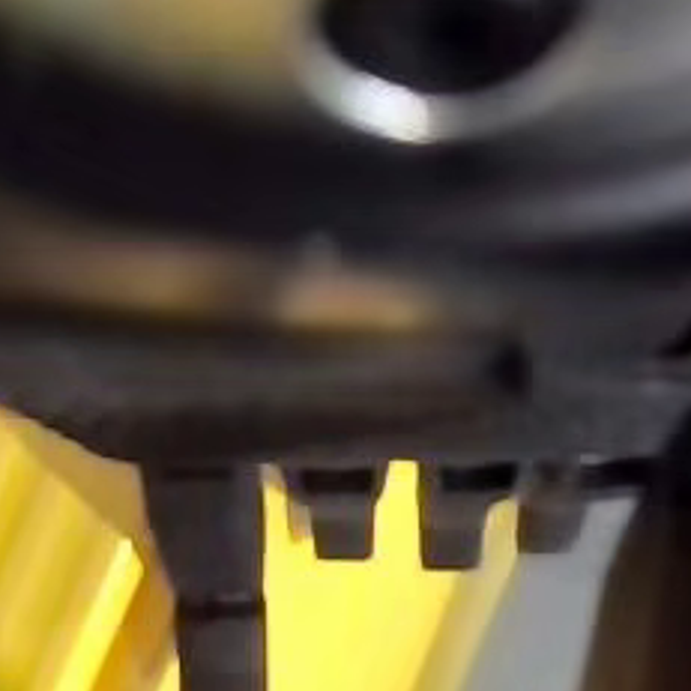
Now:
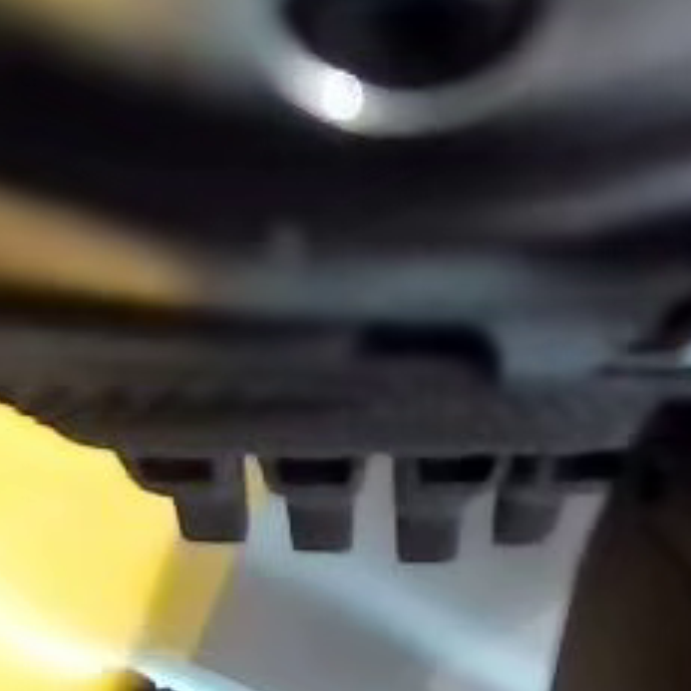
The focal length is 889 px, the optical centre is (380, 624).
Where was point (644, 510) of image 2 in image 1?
on the gripper
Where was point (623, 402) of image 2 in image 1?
on the gripper
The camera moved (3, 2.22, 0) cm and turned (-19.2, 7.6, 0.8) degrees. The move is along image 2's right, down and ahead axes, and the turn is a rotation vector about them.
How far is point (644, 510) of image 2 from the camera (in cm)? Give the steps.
Same point in image 1: it moves with the camera, so can't triangulate
Estimated depth ≈ 6.0 cm
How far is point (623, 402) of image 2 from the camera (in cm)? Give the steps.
Same point in image 1: it moves with the camera, so can't triangulate
Estimated depth ≈ 6.0 cm
